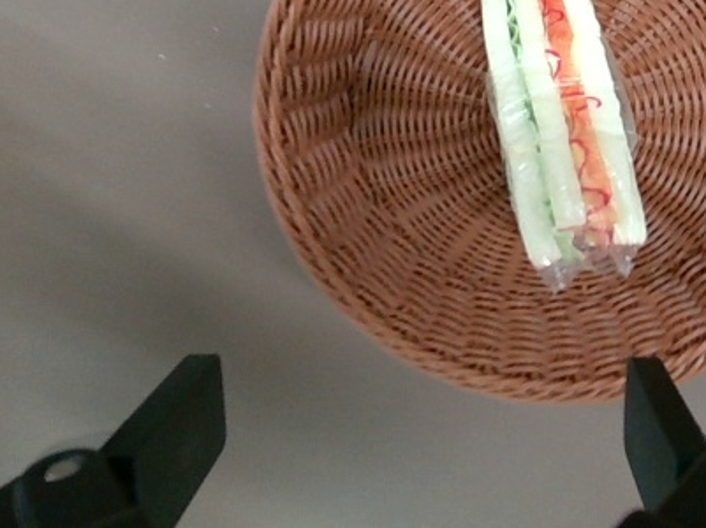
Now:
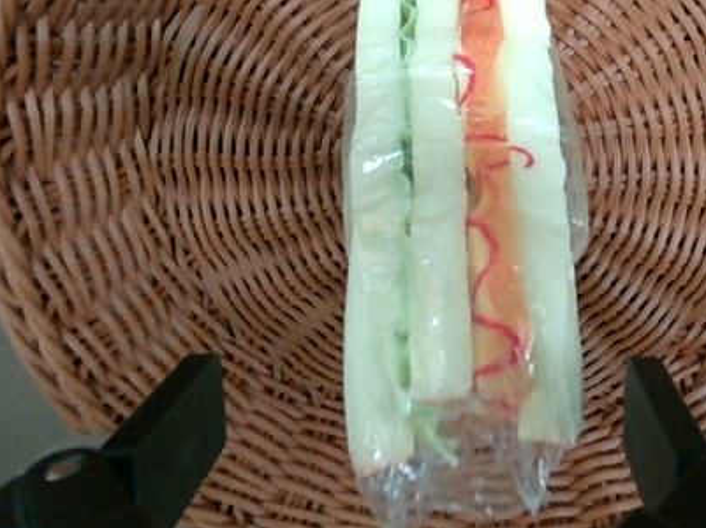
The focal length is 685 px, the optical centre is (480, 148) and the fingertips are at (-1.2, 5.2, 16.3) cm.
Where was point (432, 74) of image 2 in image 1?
[535, 63]
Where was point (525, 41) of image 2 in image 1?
[586, 35]
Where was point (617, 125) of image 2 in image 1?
[651, 75]
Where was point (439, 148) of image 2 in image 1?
[547, 104]
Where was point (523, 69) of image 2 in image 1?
[587, 52]
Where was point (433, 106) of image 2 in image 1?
[539, 81]
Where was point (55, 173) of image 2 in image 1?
[309, 158]
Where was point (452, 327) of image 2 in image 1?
[572, 191]
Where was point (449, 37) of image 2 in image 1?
[541, 40]
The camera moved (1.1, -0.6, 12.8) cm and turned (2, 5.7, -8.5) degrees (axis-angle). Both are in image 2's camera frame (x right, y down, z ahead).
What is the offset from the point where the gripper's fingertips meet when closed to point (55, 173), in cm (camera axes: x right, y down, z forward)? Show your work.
In image 1: (309, 158)
Lens distortion: small
Corrected for the turn = (309, 158) rotated by (-2, -5.7, 8.5) degrees = (233, 151)
Shift in x = 233 − 55 = 178 px
Pixels from centre = 233 − 480 = -247 px
Depth = (focal length × move right − pixels from centre × move ahead) / shift = (685 × 1.1 − (-247) × 12.8) / 178 = (753.5 − (-3161.6)) / 178 = 3915.1 / 178 = 22.0 cm
Right of the camera ≈ -13.8 cm
Down from the camera ≈ 0.8 cm
Offset = (right, down, depth) − fingertips = (-13.8, 0.8, 22.0) − (-1.2, 5.2, 16.3) = (-12.6, -4.4, 5.7) cm
Between the fingers? no
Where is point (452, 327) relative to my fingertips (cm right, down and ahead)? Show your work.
In image 1: (572, 191)
Lens distortion: small
Corrected for the turn = (572, 191) rotated by (-2, -5.7, 8.5) degrees = (495, 223)
Shift in y = 223 − 327 = -104 px
Pixels from centre = 223 − 148 = 75 px
Depth = (focal length × move down − pixels from centre × move ahead) / shift = (685 × (-0.6) − 75 × 12.8) / (-104) = (-411 − 960) / (-104) = -1371 / (-104) = 13.2 cm
Right of the camera = (x − centre x) × depth / focal length = (452 − 480) × 13.2 / 685 = -0.5 cm
Down from the camera = (y − centre y) × depth / focal length = (327 − 148) × 13.2 / 685 = 3.4 cm
Offset = (right, down, depth) − fingertips = (-0.5, 3.4, 13.2) − (-1.2, 5.2, 16.3) = (0.7, -1.8, -3.1) cm
Between the fingers? no
